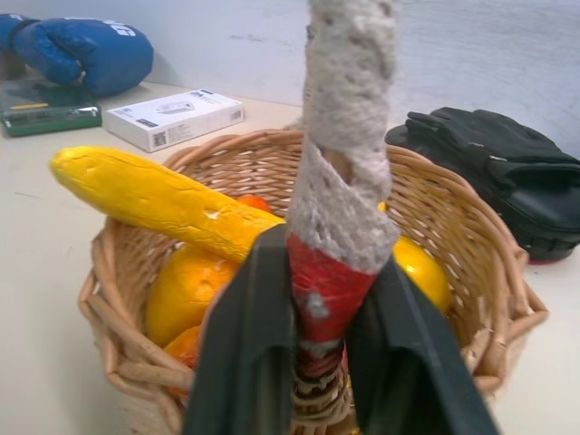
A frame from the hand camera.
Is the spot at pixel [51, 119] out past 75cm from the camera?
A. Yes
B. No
B.
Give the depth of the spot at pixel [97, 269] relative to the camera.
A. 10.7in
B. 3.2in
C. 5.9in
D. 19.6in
C.
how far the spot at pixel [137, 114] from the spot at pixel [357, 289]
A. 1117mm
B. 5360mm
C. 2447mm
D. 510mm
D.
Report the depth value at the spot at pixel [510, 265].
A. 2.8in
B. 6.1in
B.
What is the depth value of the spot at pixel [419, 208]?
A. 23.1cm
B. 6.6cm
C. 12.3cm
A.
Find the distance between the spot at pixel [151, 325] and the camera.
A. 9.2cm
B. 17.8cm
B.
